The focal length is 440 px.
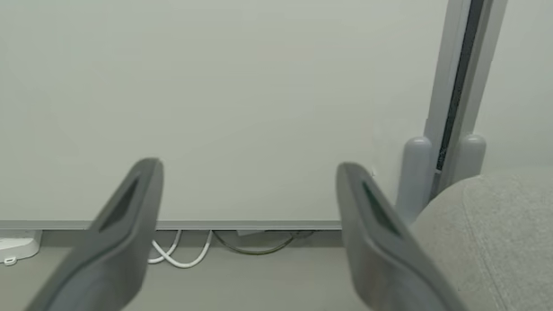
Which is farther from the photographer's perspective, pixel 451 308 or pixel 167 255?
pixel 167 255

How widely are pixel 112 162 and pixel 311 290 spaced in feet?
1.261

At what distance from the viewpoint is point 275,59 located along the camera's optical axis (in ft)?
1.961

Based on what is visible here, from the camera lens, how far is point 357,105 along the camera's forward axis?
63.7 cm

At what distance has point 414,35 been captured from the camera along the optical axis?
58.3cm

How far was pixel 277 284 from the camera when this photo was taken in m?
0.735

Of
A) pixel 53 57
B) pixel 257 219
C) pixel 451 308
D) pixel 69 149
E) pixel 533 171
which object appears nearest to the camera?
pixel 451 308

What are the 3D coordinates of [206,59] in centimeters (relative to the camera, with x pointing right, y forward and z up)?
(-9.8, 59.6, 13.1)

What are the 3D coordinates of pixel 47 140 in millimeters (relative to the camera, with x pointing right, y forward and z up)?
(-358, 663, 23)

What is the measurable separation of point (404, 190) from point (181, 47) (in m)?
0.409

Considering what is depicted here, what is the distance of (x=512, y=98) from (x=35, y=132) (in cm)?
70.6

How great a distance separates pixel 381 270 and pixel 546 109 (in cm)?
67.7

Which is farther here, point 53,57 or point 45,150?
point 45,150

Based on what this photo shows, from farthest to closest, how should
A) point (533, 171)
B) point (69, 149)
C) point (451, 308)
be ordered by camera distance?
point (69, 149) → point (533, 171) → point (451, 308)

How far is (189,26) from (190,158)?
0.207m

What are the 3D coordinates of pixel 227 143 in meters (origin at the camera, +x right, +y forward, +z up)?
(-0.076, 0.667, 0.019)

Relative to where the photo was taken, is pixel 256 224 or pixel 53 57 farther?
pixel 256 224

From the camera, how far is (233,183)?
70.9 centimetres

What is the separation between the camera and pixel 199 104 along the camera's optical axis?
632mm

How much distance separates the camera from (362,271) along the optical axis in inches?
3.33

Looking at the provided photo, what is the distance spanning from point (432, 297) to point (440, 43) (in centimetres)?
57.9

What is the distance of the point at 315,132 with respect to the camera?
65.9cm

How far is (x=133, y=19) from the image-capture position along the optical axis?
1.859 feet
